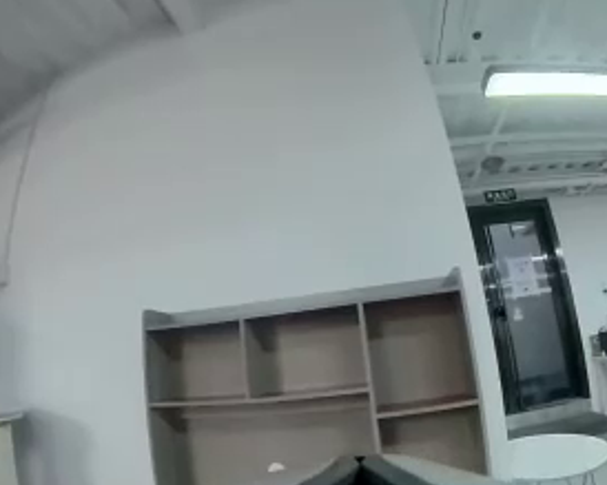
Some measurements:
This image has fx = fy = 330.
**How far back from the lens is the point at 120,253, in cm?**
120.2

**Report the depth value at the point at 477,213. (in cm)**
368.4

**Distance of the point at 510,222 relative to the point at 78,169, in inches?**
160.0

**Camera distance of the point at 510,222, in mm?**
3545

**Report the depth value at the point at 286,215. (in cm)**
108.0

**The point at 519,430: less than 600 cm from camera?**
Yes.

